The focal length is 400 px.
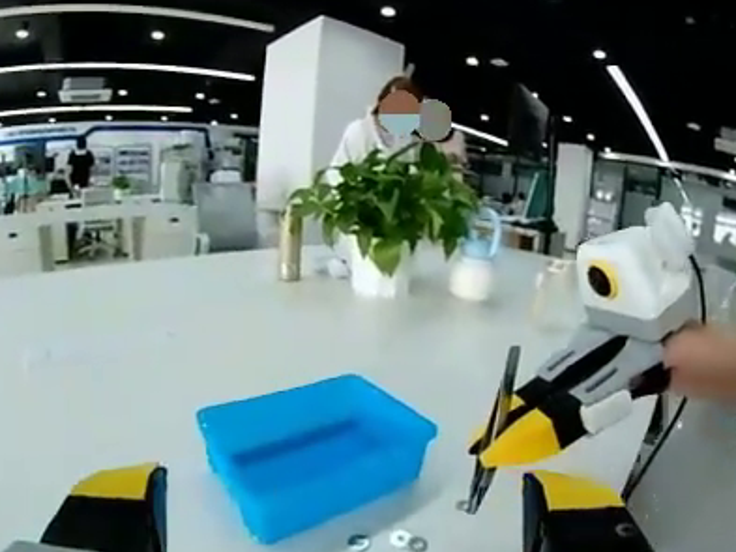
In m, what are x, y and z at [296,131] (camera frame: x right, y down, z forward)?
(-0.581, -1.200, 3.093)

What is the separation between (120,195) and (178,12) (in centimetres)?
228.5

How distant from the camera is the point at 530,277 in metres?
1.192

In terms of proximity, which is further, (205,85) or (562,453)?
(205,85)

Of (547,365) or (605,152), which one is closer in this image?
(547,365)

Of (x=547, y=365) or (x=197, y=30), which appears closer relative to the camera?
(x=547, y=365)

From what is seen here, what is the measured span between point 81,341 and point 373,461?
19.42 inches

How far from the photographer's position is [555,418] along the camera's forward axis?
203 mm

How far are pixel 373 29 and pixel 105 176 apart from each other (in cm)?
371.0

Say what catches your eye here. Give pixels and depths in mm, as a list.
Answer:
- tweezers [489,435]: 222 mm

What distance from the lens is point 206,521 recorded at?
0.237 meters

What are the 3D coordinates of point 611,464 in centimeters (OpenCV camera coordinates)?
(25.6, 19.4, 31.9)

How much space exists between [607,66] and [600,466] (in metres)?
3.968

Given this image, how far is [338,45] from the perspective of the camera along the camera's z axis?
2.872 m

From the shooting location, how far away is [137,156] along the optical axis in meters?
4.371

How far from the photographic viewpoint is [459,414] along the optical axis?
16.67 inches

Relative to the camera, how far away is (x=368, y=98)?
3151 millimetres

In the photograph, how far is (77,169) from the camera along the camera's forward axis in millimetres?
3906
